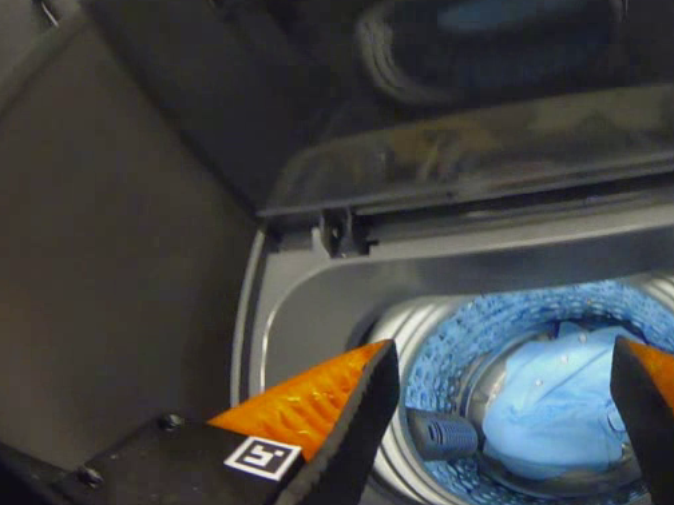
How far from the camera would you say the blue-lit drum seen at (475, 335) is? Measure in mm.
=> Approximately 256 millimeters.
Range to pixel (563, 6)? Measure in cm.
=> Approximately 13.4 centimeters.
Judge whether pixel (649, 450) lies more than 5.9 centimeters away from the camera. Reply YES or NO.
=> YES.
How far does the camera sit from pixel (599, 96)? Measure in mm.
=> Approximately 170 millimeters.
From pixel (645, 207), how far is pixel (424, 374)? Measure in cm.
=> Approximately 17.6 centimeters.
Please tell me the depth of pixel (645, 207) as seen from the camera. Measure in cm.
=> Approximately 19.7 centimeters.
